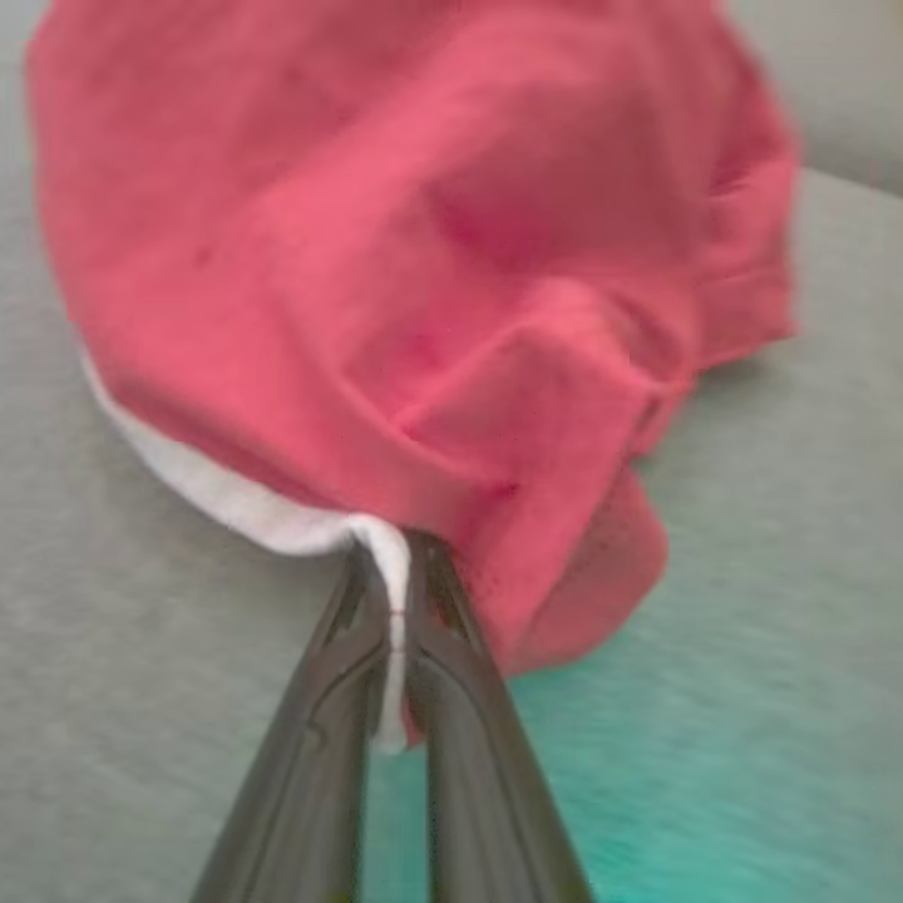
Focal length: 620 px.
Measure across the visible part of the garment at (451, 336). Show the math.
Physical size ≈ 15.2 cm
Opposite edges: (80, 336), (781, 336)
Size in the image = 781 − 80 = 701 px
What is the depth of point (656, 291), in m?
0.120
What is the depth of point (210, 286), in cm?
10.9
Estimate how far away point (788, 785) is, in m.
0.098
